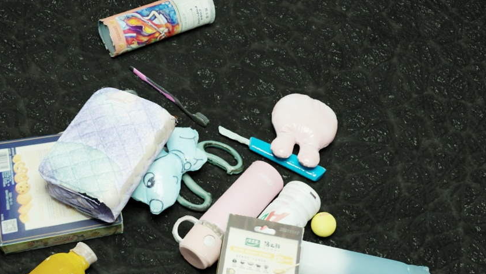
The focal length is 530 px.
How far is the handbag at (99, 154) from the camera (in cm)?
80.4
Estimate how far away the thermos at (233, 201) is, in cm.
84.3
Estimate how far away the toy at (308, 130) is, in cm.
94.4
